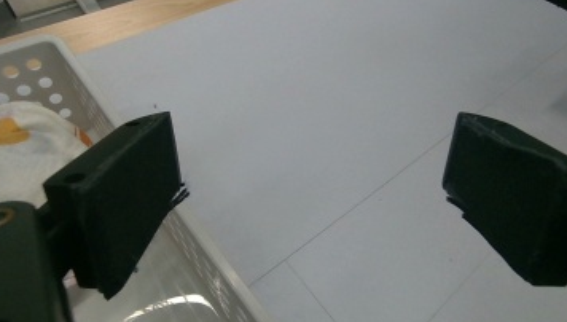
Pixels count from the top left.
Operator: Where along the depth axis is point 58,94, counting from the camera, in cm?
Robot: 26.7 centimeters.
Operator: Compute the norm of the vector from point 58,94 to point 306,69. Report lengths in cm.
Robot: The distance is about 22.8 centimeters.
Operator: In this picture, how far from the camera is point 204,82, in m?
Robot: Looks like 0.346 meters.
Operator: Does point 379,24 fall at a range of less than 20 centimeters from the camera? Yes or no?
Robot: No.
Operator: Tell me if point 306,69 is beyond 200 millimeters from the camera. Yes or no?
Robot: Yes.
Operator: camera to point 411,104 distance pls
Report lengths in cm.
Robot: That's 35.1 centimeters.
